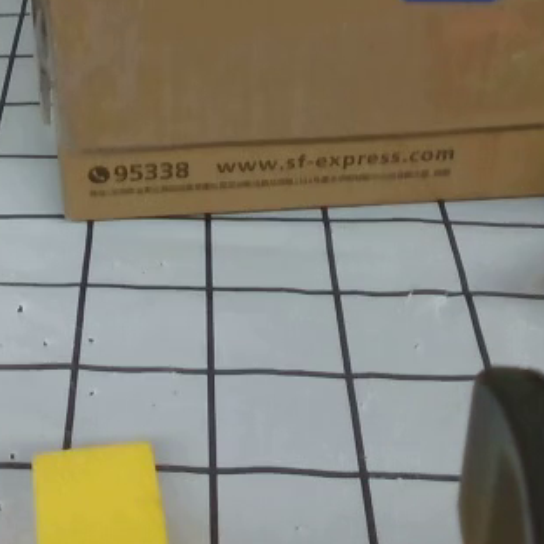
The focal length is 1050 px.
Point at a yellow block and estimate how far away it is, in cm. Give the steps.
Position in the image: (98, 511)
Opposite edges: (33, 518), (164, 510)
Apparent size = sqrt((164 - 33)^2 + (518 - 510)^2) = 131 px
True size: about 3.6 cm
Depth = focal length * true size / apparent size = 1050 * 3.6 / 131 = 28.9 cm
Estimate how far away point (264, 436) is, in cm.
35.0
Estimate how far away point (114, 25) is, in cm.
36.9
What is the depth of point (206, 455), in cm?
34.4
